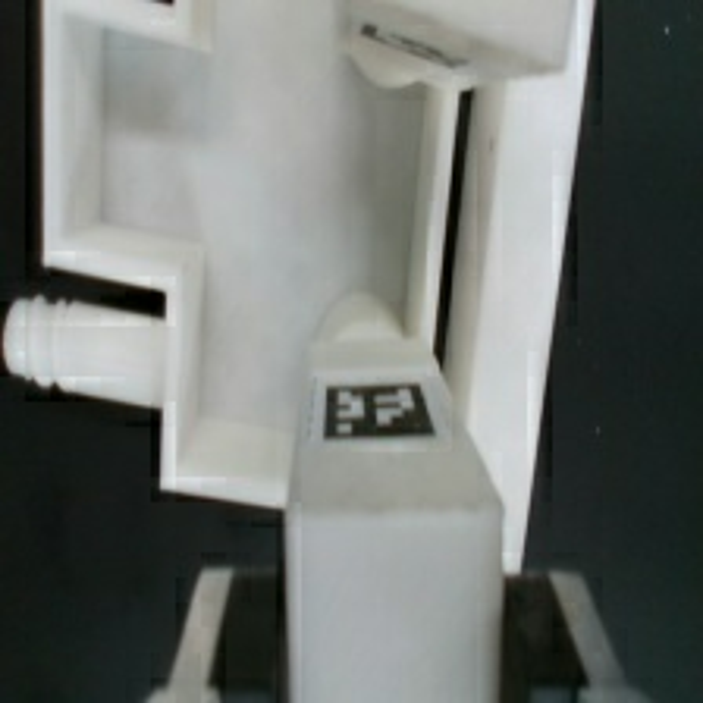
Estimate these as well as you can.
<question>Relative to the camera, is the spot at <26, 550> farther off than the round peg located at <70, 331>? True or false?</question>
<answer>true</answer>
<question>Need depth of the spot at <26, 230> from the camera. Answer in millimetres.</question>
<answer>about 150 millimetres</answer>
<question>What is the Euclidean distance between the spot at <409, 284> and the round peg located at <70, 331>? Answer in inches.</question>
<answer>about 3.8 inches</answer>
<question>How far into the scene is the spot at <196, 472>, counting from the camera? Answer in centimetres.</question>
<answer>about 13.7 centimetres</answer>
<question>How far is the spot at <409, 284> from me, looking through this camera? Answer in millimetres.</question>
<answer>about 155 millimetres</answer>
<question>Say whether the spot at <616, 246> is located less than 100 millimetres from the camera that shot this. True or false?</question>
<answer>false</answer>
